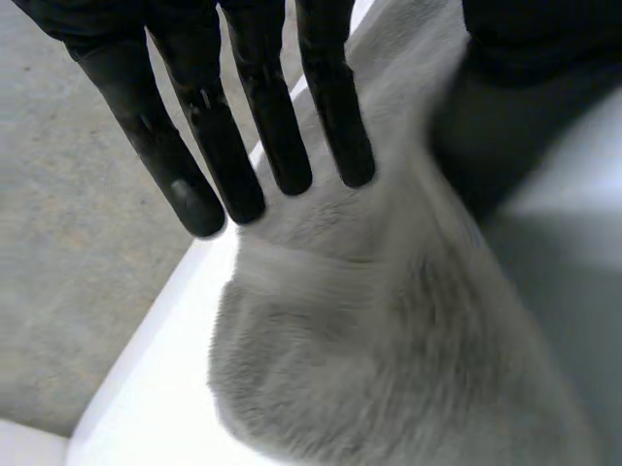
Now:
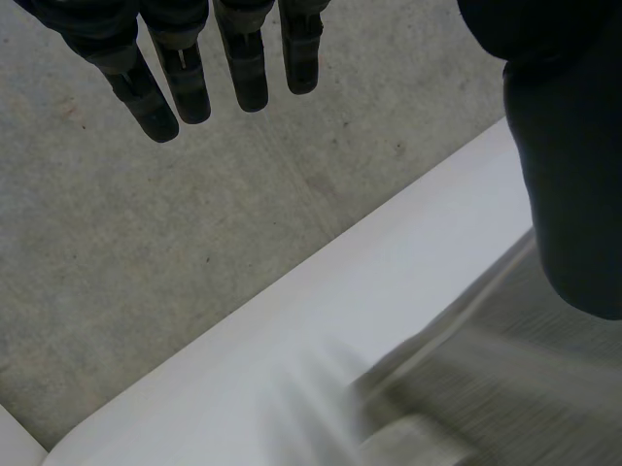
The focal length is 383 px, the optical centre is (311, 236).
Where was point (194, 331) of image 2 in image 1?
[161, 276]
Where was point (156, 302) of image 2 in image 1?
[109, 263]
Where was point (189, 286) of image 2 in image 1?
[135, 235]
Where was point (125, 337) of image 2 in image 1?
[94, 308]
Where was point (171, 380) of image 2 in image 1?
[154, 323]
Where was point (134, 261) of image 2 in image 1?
[64, 231]
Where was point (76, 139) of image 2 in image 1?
out of view
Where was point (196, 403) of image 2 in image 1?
[179, 323]
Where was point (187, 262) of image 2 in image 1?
[121, 212]
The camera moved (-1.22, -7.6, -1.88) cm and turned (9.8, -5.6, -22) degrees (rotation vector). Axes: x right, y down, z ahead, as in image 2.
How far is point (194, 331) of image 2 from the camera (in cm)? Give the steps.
Match in image 1: (161, 276)
Lens distortion: small
Without the rotation = (161, 276) rotated by (-9.8, 5.6, 22) degrees = (183, 288)
Parallax in y = 288 − 331 = -43 px
Pixels from centre = 288 − 236 = 52 px
Depth = (focal length × move down − pixels from centre × move ahead) ÷ parallax = (383 × (-7.6) − 52 × (-1.88)) ÷ (-43) = (-2910.8 − (-97.76)) ÷ (-43) = -2813.04 ÷ (-43) = 65.4 cm
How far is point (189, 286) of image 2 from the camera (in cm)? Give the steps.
Match in image 1: (135, 235)
Lens distortion: small
Without the rotation = (135, 235) rotated by (-9.8, 5.6, 22) degrees = (178, 241)
Parallax in y = 241 − 286 = -45 px
Pixels from centre = 241 − 236 = 5 px
Depth = (focal length × move down − pixels from centre × move ahead) ÷ parallax = (383 × (-7.6) − 5 × (-1.88)) ÷ (-45) = (-2910.8 − (-9.4)) ÷ (-45) = -2901.4 ÷ (-45) = 64.5 cm
